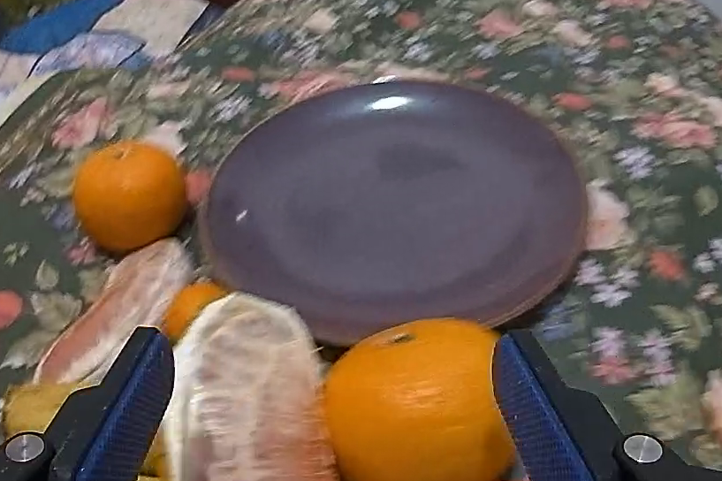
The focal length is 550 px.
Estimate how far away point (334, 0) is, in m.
0.608
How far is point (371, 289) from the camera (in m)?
0.240
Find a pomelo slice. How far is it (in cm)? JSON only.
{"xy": [117, 316], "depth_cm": 21.5}
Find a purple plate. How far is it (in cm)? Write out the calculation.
Position in the image: (399, 202)
Endpoints: (197, 234), (584, 183)
Span in the image = √((584 − 197)² + (234 − 183)²) = 390 px
True span ≈ 19.3 cm
Distance = focal length × true span ÷ span in the image = 550 × 19.3 ÷ 390 = 27.2 cm
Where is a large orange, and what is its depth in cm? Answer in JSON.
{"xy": [417, 418], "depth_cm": 14.1}
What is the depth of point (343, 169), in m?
0.304
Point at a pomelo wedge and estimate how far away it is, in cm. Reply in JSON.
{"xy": [258, 458], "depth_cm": 13.6}
